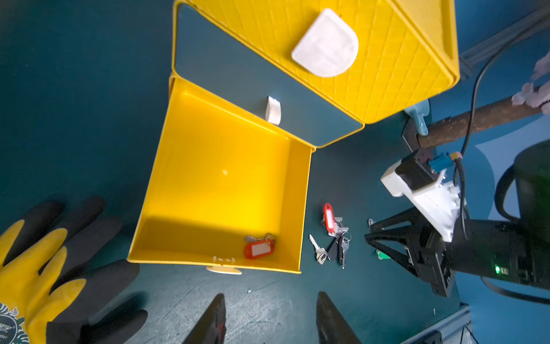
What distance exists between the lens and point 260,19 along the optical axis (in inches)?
4.42

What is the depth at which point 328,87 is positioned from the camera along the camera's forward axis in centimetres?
14.9

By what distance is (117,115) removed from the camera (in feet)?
0.72

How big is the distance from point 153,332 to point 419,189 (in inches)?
12.62

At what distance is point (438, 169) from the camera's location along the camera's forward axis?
0.20 m

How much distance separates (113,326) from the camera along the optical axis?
0.19m

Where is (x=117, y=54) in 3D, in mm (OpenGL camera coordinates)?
(-183, 144, -229)

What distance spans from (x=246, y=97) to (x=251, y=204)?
14.9 centimetres

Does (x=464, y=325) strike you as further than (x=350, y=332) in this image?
Yes

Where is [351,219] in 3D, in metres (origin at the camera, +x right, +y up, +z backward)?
(0.160, -0.069, -0.385)

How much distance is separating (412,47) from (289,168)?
0.21m

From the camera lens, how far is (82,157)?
20.1 cm

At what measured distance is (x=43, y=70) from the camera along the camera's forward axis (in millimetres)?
196

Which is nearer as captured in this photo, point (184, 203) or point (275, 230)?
point (184, 203)

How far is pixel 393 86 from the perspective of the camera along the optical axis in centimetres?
13.7

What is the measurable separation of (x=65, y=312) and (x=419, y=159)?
13.54 inches

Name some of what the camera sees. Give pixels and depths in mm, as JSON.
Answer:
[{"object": "drawer", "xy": [208, 164], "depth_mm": 259}]
